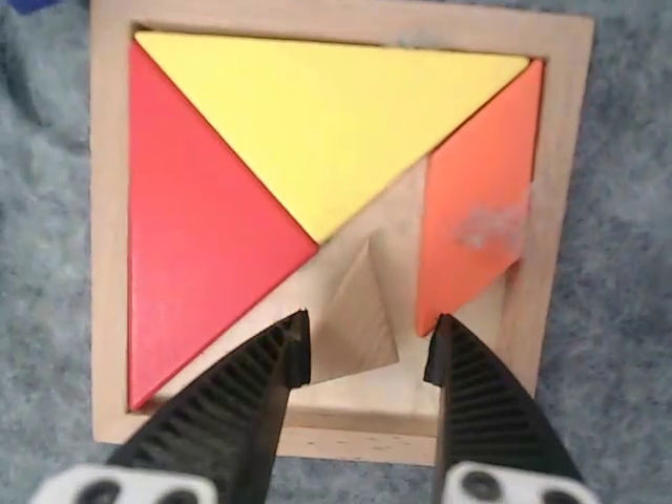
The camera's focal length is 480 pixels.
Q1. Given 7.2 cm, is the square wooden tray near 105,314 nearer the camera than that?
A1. no

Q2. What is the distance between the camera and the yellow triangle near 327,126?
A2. The z-distance from the camera to the yellow triangle near 327,126 is 12.0 cm.

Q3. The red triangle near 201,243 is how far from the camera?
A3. In this image, the depth of the red triangle near 201,243 is roughly 12.5 cm.

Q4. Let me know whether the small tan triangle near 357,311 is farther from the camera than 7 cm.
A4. yes

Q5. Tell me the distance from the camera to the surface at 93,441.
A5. Judging by eye, the surface at 93,441 is 14.6 cm from the camera.

